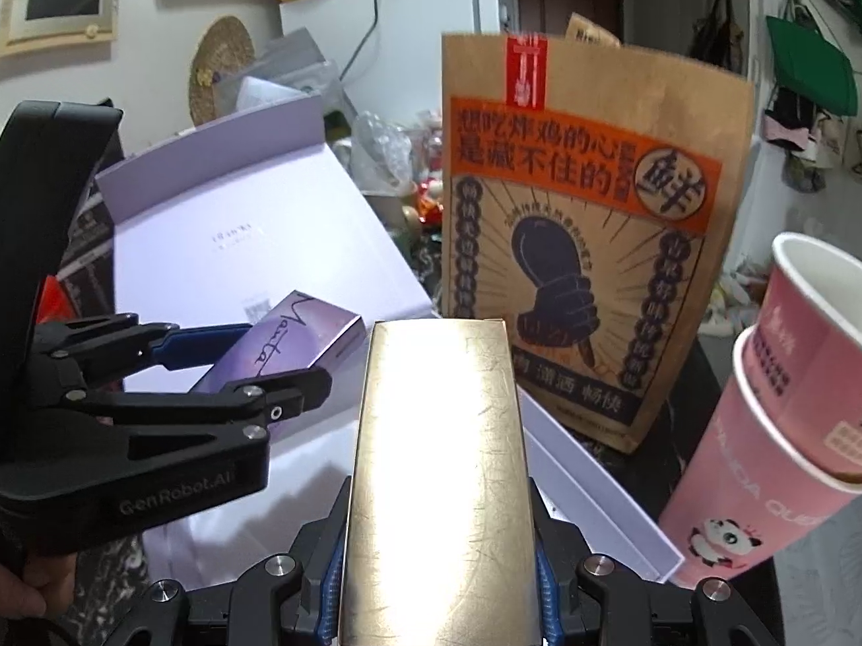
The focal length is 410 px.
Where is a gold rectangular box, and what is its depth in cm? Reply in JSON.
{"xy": [439, 579], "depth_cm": 7.9}
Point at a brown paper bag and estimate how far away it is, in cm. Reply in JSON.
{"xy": [593, 165], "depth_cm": 15.6}
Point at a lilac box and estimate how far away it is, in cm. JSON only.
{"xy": [303, 332], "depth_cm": 17.5}
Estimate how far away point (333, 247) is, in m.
0.279
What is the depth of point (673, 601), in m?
0.066
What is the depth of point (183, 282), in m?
0.250
